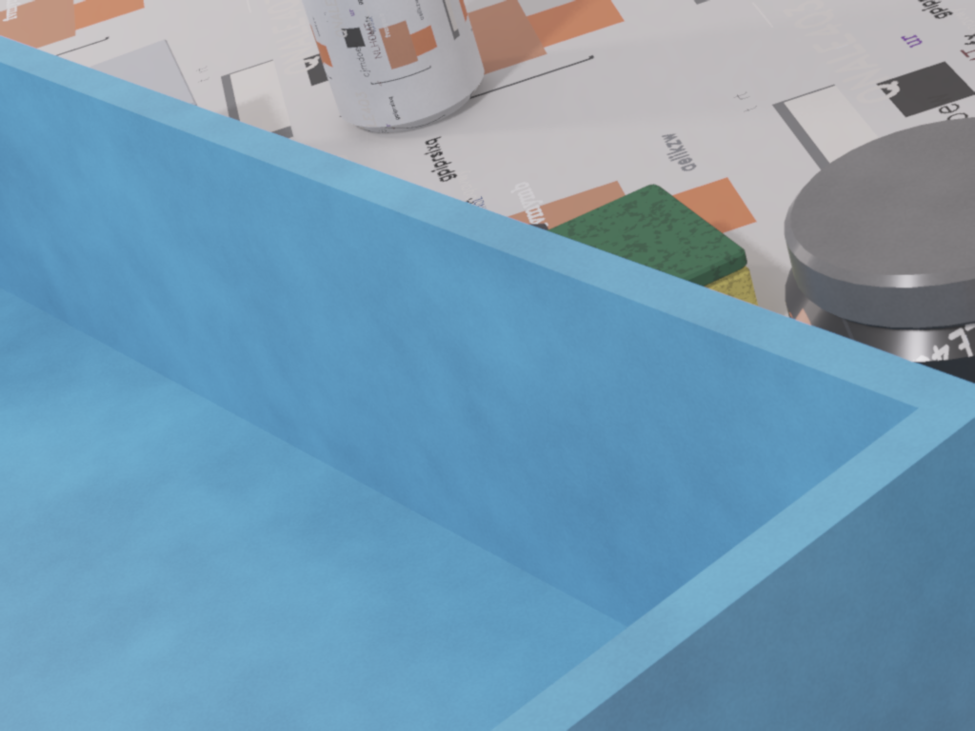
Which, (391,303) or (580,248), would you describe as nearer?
(580,248)

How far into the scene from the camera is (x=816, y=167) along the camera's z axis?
81.5 centimetres

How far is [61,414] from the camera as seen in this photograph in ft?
2.64

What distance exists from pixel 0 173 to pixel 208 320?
0.434 feet

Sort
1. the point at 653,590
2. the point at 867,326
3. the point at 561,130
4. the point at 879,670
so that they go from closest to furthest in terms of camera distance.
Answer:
the point at 879,670 < the point at 867,326 < the point at 653,590 < the point at 561,130

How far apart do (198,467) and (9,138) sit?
0.473 feet

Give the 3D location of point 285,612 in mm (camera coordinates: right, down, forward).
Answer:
(-58, 71, 669)

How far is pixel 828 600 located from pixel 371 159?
0.51m

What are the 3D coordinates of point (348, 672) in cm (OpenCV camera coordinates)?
(-3.8, 8.4, 63.7)

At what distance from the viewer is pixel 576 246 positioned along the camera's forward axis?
21.98 inches

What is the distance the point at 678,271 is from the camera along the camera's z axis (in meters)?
0.72

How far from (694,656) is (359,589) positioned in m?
0.26

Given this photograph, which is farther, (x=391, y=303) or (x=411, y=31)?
(x=411, y=31)

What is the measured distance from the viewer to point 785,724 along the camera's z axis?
1.464ft

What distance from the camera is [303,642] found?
0.65 meters

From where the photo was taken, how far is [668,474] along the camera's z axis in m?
0.56

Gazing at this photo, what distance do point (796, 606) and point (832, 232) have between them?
13.9 centimetres

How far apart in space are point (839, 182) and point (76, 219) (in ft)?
1.04

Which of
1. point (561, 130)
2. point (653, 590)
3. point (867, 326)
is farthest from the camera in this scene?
point (561, 130)

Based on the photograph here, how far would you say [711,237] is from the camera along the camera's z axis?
2.392 feet

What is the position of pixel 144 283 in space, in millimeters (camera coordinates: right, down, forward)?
(-115, -28, 775)

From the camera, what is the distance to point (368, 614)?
0.66 meters
